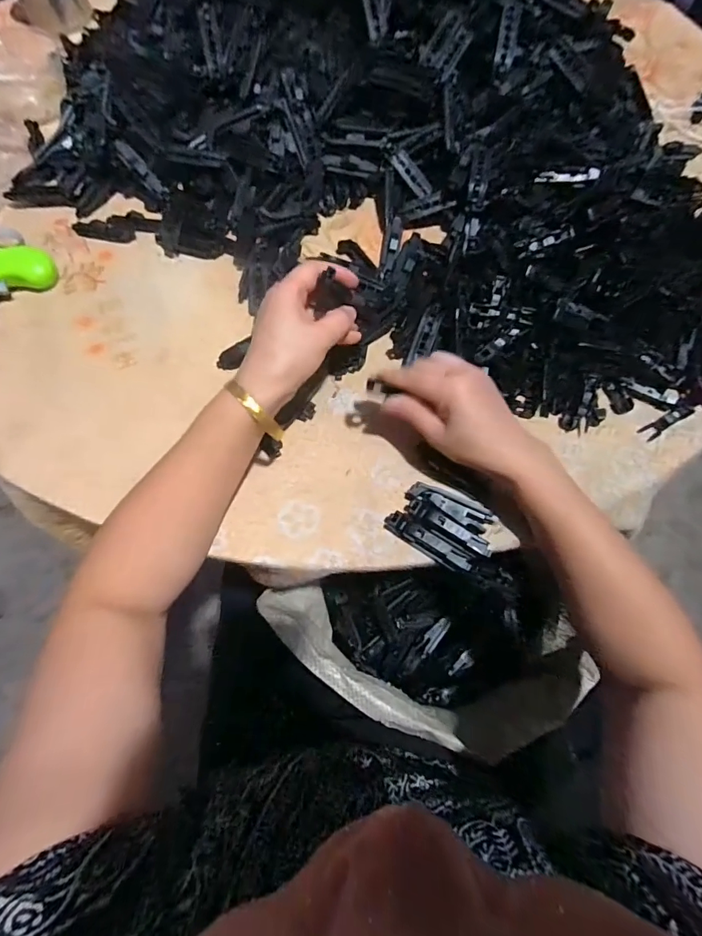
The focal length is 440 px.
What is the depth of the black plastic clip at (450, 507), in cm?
37.9
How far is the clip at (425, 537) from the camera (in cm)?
36.8
